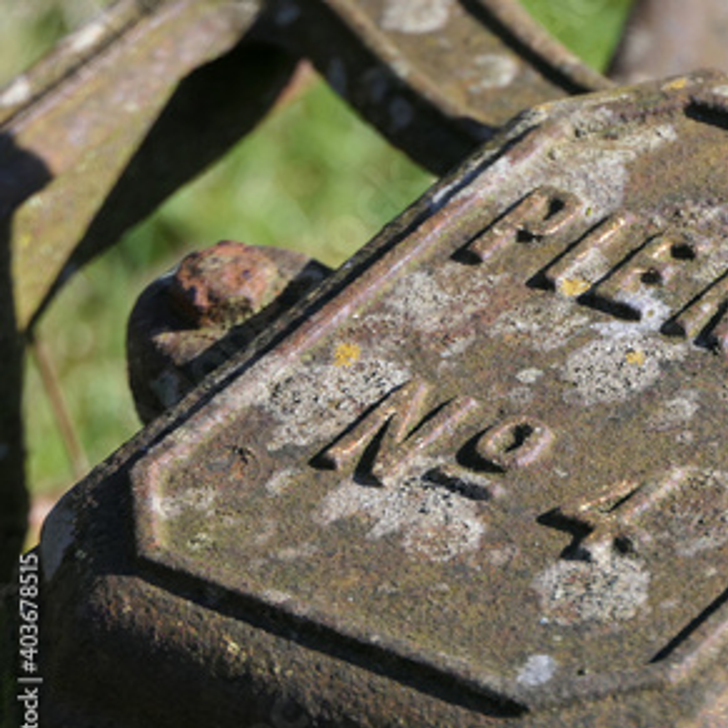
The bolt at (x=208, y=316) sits 527 millimetres from the camera.
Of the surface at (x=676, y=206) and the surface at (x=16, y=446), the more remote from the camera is the surface at (x=16, y=446).
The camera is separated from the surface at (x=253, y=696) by 427 millimetres.
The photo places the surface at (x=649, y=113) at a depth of 525 millimetres.
